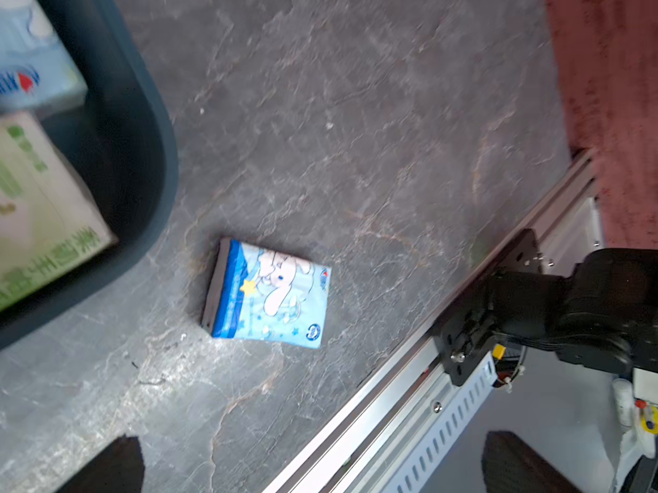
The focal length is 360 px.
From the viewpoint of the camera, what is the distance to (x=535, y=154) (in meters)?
0.460

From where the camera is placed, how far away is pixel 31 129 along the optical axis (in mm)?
124

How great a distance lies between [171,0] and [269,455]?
10.85 inches

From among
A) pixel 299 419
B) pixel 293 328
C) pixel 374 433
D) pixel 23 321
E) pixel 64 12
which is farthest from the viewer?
pixel 374 433

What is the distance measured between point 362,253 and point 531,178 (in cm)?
28.7

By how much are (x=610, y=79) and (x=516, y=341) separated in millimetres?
379

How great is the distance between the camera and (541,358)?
1.586ft

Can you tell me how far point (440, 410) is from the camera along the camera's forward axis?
0.348 meters

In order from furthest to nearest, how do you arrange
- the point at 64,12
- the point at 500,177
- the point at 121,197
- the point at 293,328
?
the point at 500,177 > the point at 293,328 > the point at 121,197 > the point at 64,12

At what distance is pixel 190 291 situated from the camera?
8.36 inches

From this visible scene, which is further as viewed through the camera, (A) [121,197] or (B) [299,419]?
(B) [299,419]

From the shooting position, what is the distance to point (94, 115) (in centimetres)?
17.4

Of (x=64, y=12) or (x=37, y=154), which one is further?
(x=64, y=12)

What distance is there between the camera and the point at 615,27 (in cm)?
47.4

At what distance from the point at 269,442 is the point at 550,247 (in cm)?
42.7

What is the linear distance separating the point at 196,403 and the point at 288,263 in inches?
3.84

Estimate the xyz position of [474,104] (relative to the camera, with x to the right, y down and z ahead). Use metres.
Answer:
(0.149, -0.137, 0.379)

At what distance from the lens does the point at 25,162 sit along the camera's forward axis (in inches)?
4.82

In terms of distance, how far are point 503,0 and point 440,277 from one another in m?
0.297

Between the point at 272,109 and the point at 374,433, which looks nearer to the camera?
the point at 272,109

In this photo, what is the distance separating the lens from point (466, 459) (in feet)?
1.270

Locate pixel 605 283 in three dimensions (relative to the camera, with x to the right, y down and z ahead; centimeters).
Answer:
(21.9, 2.8, 29.6)

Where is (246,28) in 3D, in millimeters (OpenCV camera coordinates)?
(-53, -130, 228)
